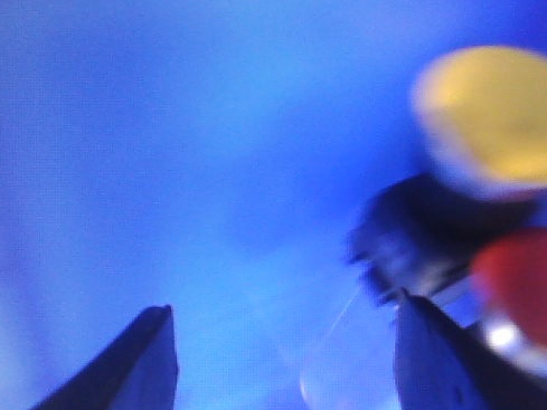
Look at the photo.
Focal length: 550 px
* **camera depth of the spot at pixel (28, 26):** 7.9 centimetres.
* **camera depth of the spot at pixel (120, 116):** 9.9 centimetres.
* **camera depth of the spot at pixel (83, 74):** 8.9 centimetres.
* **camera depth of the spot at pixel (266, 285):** 19.6 centimetres.
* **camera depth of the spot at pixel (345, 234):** 18.8 centimetres.
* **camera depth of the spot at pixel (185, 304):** 18.0 centimetres.
